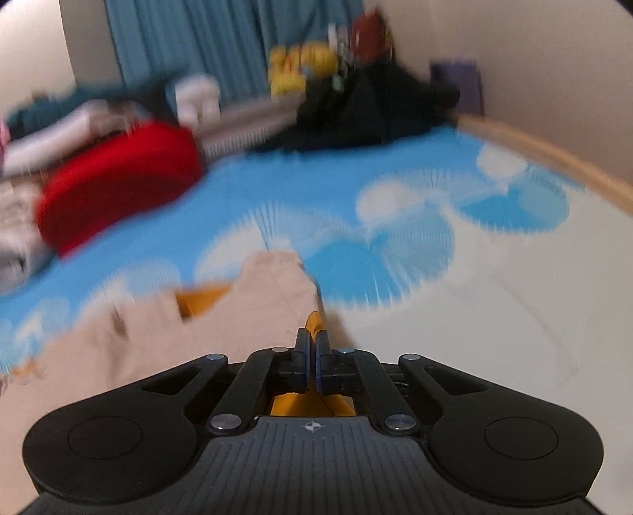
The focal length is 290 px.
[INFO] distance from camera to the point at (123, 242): 681 mm
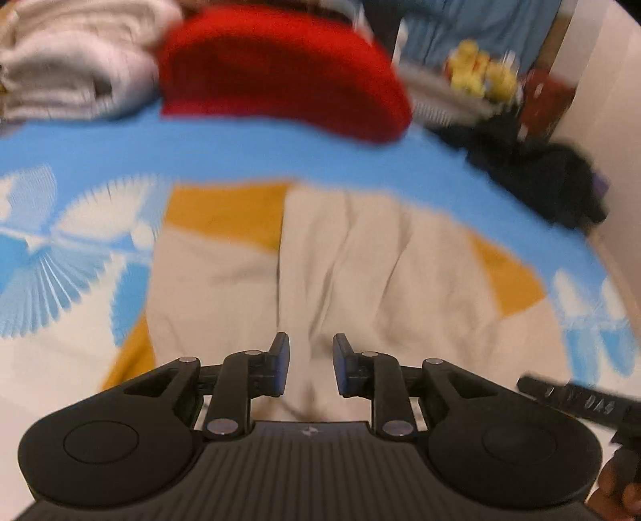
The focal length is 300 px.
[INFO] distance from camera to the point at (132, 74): 417 mm
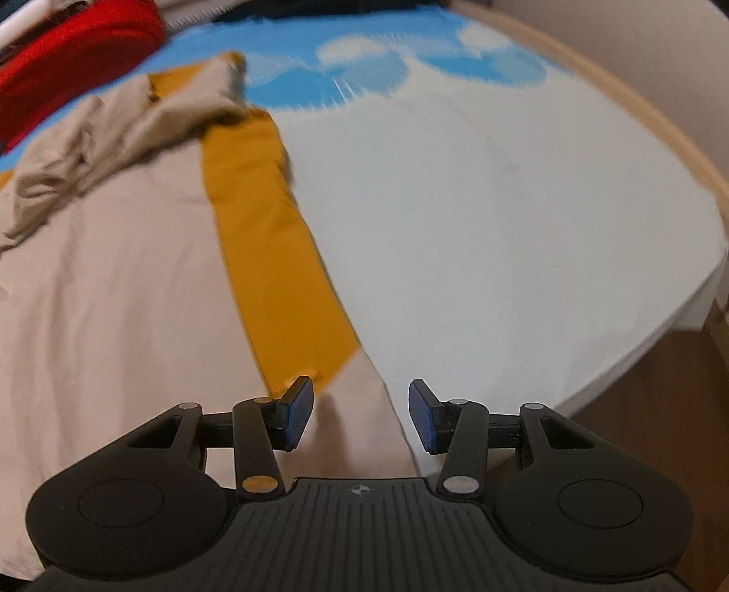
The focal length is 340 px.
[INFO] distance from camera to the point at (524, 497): 50 mm
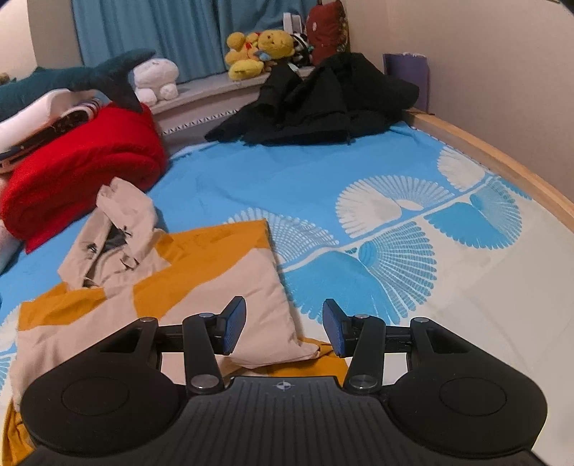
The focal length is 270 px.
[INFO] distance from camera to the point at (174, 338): 85 mm
